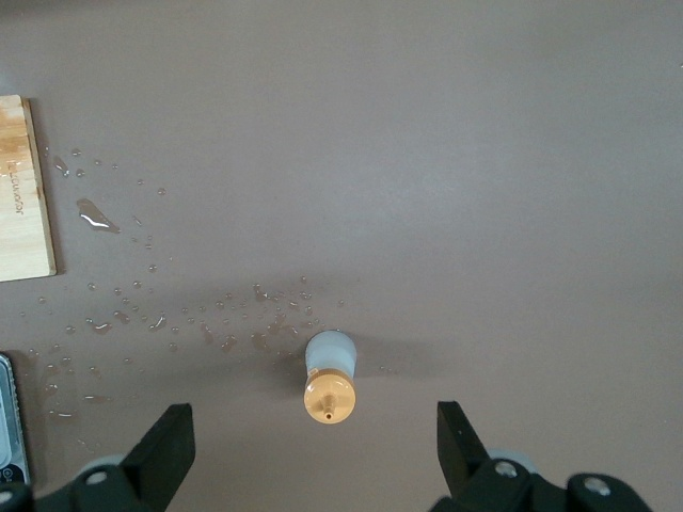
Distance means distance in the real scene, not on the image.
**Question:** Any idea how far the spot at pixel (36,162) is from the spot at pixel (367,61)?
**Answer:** ~465 mm.

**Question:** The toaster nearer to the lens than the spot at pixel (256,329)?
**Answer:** I can't tell, because I don't see any toaster.

